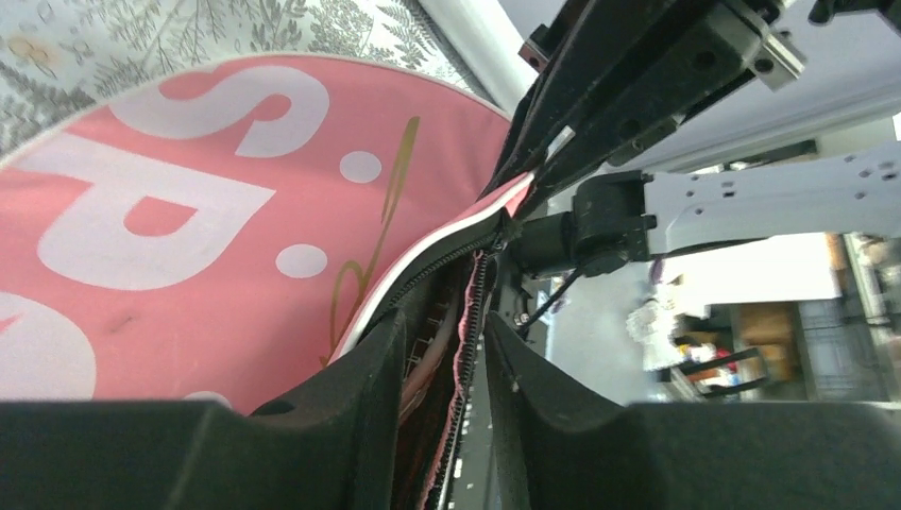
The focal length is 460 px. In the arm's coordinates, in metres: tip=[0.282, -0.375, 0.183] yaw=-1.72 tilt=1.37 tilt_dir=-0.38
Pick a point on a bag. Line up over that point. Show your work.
Bag: pixel (245, 218)
Where the gripper would land: (234, 365)
Error right in the picture ~ -0.038 m, after correcting for the viewing angle (in raw pixels, the point is right of the landing spot)
Error up in the picture ~ 0.047 m
Picture right, in the arm's axes = (cos(yaw), sin(yaw)) = (cos(-1.72), sin(-1.72)) = (-0.149, -0.989)
Picture up, in the arm's axes = (-sin(yaw), cos(yaw)) = (0.989, -0.149)
Move = error right * picture right + error up * picture up = -0.038 * (-0.149, -0.989) + 0.047 * (0.989, -0.149) = (0.052, 0.031) m
New position = tip + move = (0.282, -0.375) + (0.052, 0.031) = (0.334, -0.344) m
Distance to move = sqrt(0.052**2 + 0.031**2) = 0.061 m
Lined up already (within 0.02 m)? 0.061 >= 0.02, so no
